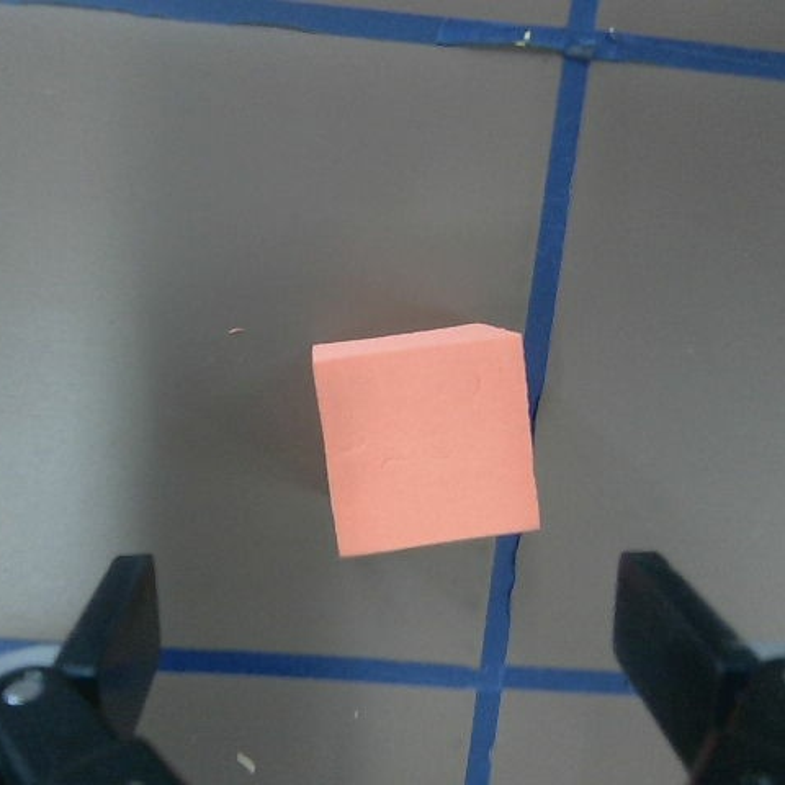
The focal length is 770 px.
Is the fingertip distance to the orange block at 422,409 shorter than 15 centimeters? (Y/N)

Y

